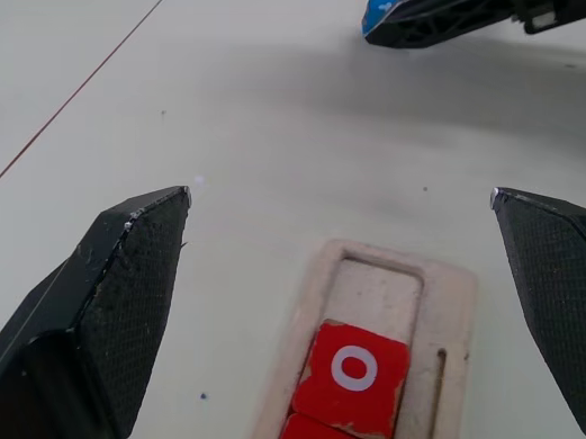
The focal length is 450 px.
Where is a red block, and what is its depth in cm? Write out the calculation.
Location: (354, 372)
Edges: (306, 364), (399, 396)
Apparent span = sqrt((399 - 306)^2 + (396 - 364)^2) = 98 px
True span: about 3.1 cm
Distance = focal length * true span / apparent span = 450 * 3.1 / 98 = 14.2 cm
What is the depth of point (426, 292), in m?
0.164
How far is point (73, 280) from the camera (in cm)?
6.2
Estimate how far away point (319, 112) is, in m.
0.226
